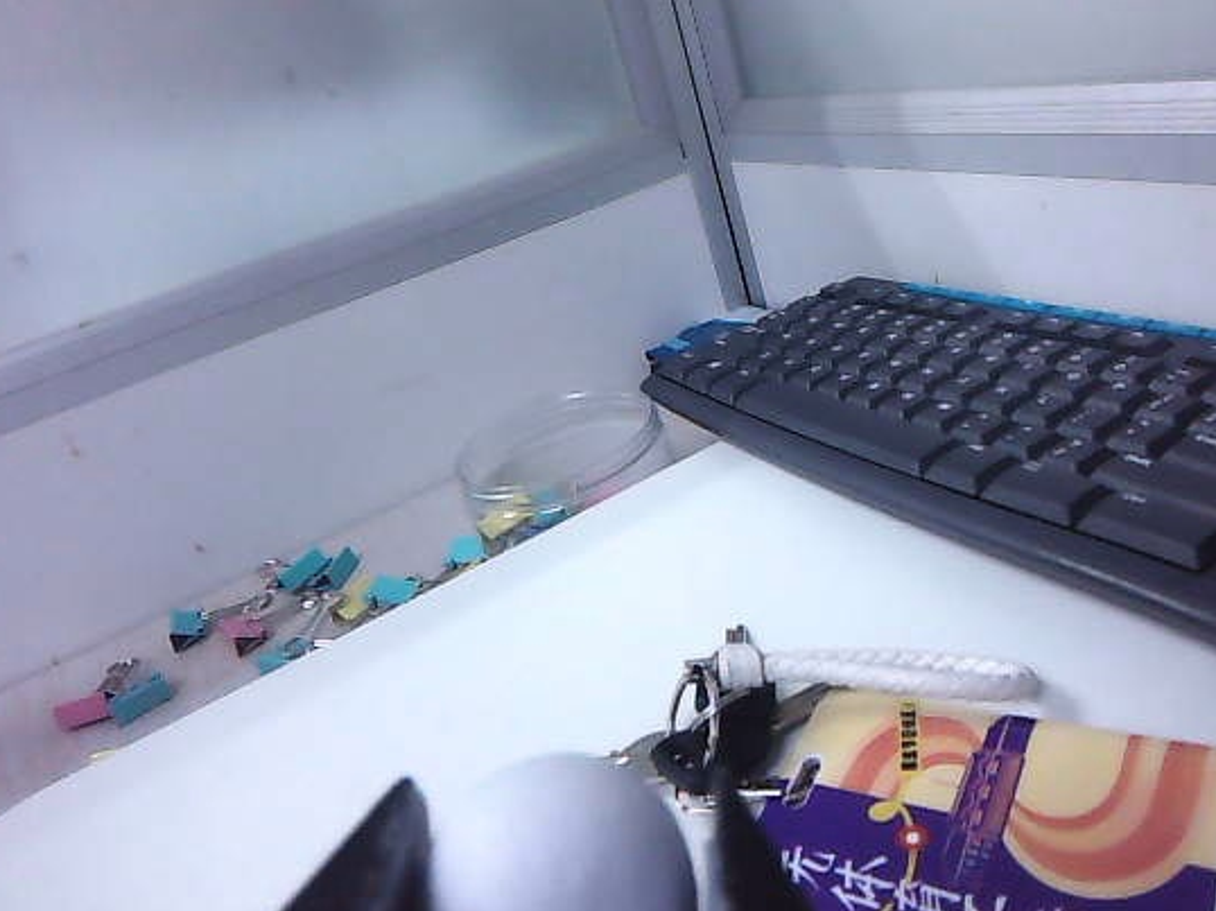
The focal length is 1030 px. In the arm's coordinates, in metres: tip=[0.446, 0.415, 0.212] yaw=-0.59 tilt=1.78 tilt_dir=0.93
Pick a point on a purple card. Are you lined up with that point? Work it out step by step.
Purple card: at (1020, 810)
Where the gripper would land, going straight down: (574, 787)
Error right in the picture: about 0.061 m
Error up in the picture: about 0.110 m, after correcting for the viewing angle (in raw pixels, the point is below the landing spot)
Picture right, in the arm's axes = (cos(yaw), sin(yaw)) = (cos(-0.59), sin(-0.59)) = (0.831, -0.556)
Picture up, in the arm's axes = (-sin(yaw), cos(yaw)) = (0.556, 0.831)
Move = error right * picture right + error up * picture up = 0.061 * (0.831, -0.556) + 0.110 * (0.556, 0.831) = (0.112, 0.057) m
New position = tip + move = (0.446, 0.415) + (0.112, 0.057) = (0.558, 0.472) m
Distance to move = sqrt(0.112^2 + 0.057^2) = 0.126 m
Lined up (within 0.02 m)? 0.126 >= 0.02, so no
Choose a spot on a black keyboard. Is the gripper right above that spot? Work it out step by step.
Black keyboard: at (1065, 437)
Where the gripper would land, going straight down: (574, 787)
Error right in the picture: about 0.117 m
Error up in the picture: about 0.232 m
Picture right, in the arm's axes = (cos(yaw), sin(yaw)) = (cos(-0.59), sin(-0.59)) = (0.831, -0.556)
Picture up, in the arm's axes = (-sin(yaw), cos(yaw)) = (0.556, 0.831)
Move = error right * picture right + error up * picture up = 0.117 * (0.831, -0.556) + 0.232 * (0.556, 0.831) = (0.226, 0.128) m
New position = tip + move = (0.446, 0.415) + (0.226, 0.128) = (0.672, 0.543) m
Distance to move = sqrt(0.226^2 + 0.128^2) = 0.260 m
Lined up (within 0.02 m)? 0.260 >= 0.02, so no
